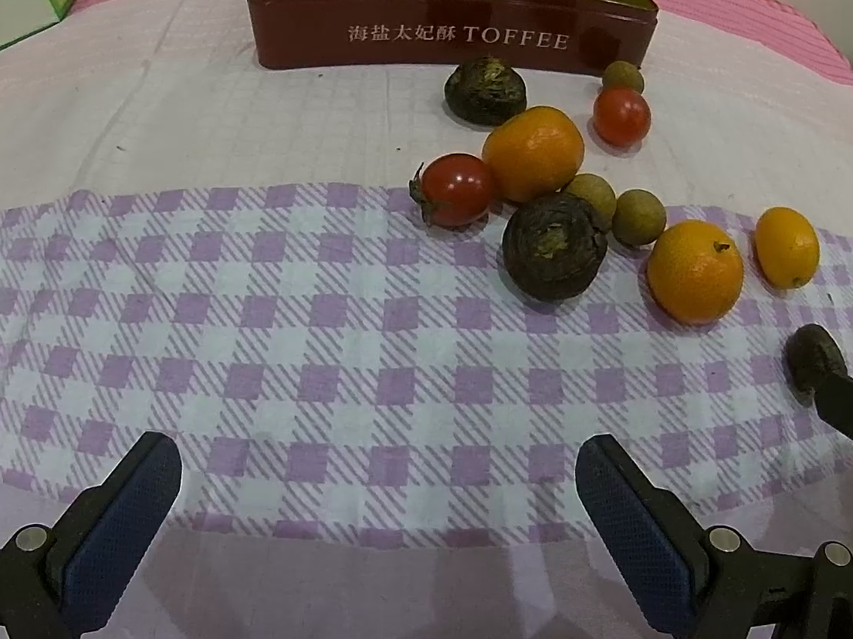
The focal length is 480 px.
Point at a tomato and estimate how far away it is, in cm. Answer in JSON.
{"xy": [454, 191], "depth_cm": 16.7}
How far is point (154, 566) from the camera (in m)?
0.12
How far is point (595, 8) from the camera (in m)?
0.20
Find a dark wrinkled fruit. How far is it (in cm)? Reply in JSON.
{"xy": [553, 237], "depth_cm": 15.6}
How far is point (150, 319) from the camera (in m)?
0.16
